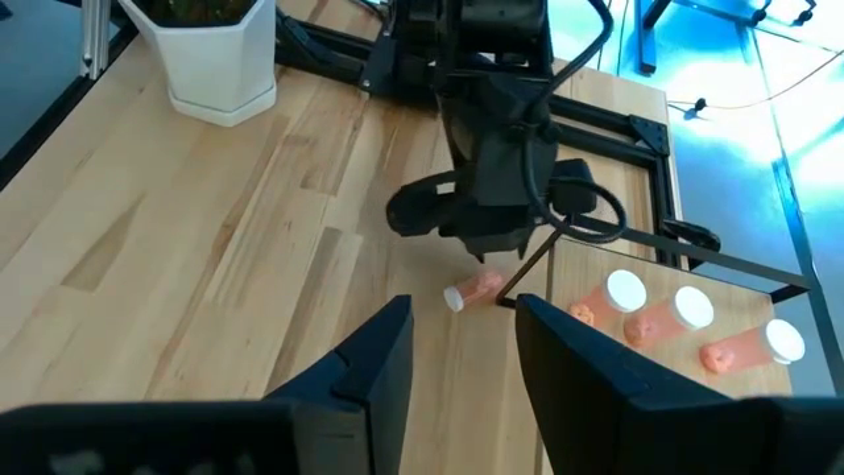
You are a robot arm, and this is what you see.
Before approaching the pink bottle at (769,343), the arm must first move 21cm to the right and 10cm down.
The along-axis distance from the fingertips to the pink bottle at (769,343) works out to 14cm.
The axial distance from the jaws to the round white cap at (625,288) is 14cm.
Relative to my fingers, the round white cap at (625,288) is on my right.
